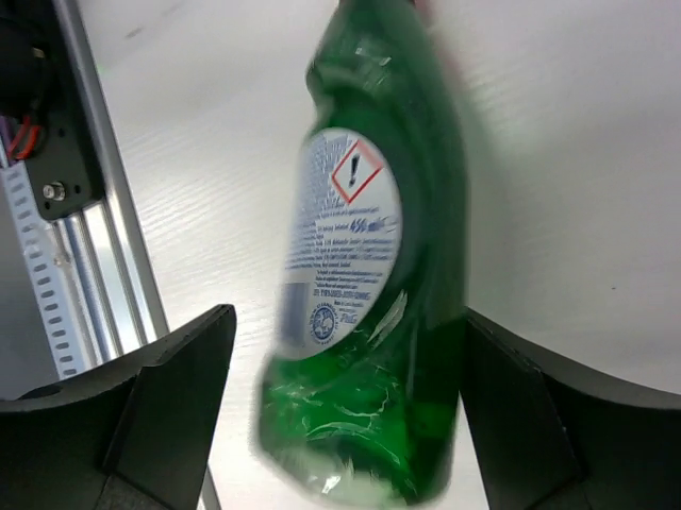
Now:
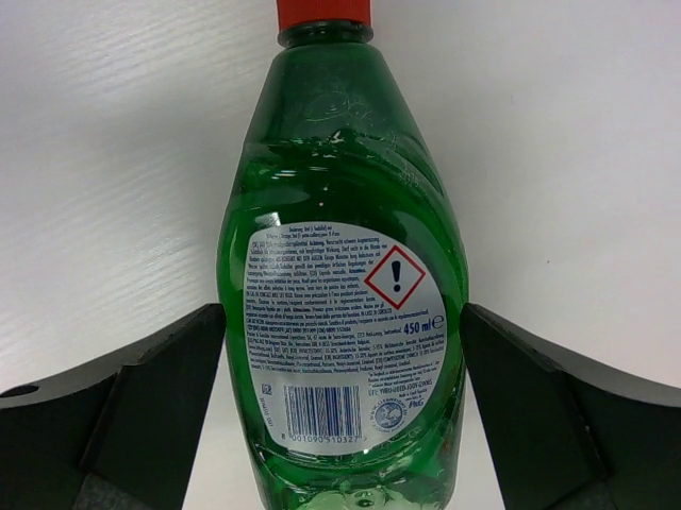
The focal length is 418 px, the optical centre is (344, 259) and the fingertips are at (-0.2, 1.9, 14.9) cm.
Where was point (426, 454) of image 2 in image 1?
[362, 399]
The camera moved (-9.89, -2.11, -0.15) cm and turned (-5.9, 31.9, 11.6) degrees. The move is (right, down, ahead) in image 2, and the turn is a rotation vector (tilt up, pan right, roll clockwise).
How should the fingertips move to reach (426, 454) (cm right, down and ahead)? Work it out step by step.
Same point in image 1: (362, 399)
Lens distortion: small
Without the rotation = (362, 399) rotated by (5.9, -31.9, -11.6) degrees = (142, 384)
Disparity in x = 142 - 426 = -284 px
Pixels from centre = 142 - 344 = -202 px
Depth = (focal length * move right - pixels from centre * move ahead) / disparity = (418 * (-9.89) - (-202) * (-0.15)) / (-284) = (-4134.02 - 30.3) / (-284) = -4164.32 / (-284) = 14.7 cm
Right of the camera = (x - centre x) * depth / focal length = (426 - 344) * 14.7 / 418 = 2.9 cm
Down from the camera = (y - centre y) * depth / focal length = (454 - 259) * 14.7 / 418 = 6.9 cm
Offset = (right, down, depth) - fingertips = (2.9, 6.9, 14.7) - (-0.2, 1.9, 14.9) = (3.1, 5.0, -0.2) cm
If I closed now, would that point be between the fingertips? no
